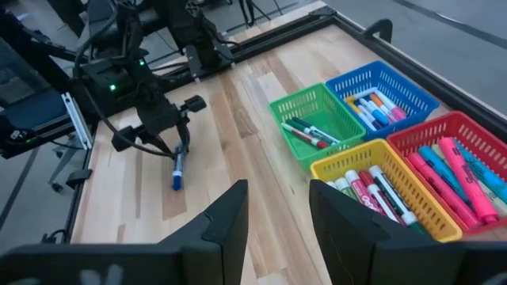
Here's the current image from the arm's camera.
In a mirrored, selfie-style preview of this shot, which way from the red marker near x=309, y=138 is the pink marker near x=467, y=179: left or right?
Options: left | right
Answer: left
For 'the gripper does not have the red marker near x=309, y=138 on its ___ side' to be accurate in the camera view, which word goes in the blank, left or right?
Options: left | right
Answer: left
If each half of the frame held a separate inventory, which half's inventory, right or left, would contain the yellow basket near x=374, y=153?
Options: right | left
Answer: right
